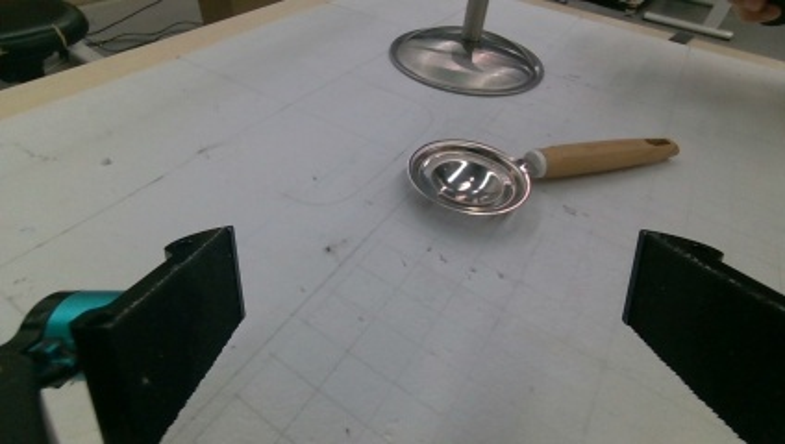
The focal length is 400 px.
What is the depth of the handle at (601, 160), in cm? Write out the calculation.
Physical span ≈ 2.1 cm
Opposite edges: (600, 140), (603, 172)
Span in the image = sqrt((603 - 600)^2 + (172 - 140)^2) = 32 px
Depth = focal length * physical span / span in the image = 400 * 2.1 / 32 = 26.2 cm
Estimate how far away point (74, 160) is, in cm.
24.1
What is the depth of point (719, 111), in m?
0.36
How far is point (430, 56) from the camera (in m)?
0.38
